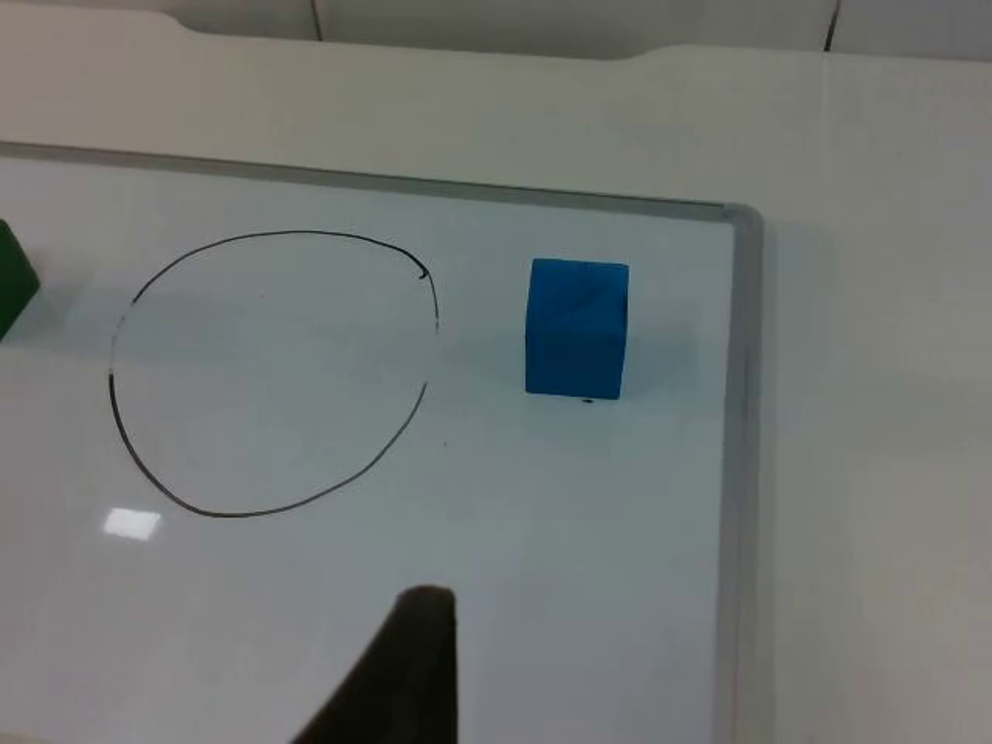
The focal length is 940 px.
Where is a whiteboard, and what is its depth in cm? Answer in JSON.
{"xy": [577, 520], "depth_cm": 43.3}
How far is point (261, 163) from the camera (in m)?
0.627
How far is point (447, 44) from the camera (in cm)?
76.0
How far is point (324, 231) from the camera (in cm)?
57.7
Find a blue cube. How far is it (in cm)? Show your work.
Location: (577, 303)
Endpoints: (571, 395), (581, 262)
Apparent span = √((581 − 571)² + (395 − 262)²) = 133 px
Physical span ≈ 6.7 cm
Distance from the camera = focal length × physical span / apparent span = 940 × 6.7 / 133 = 47.4 cm
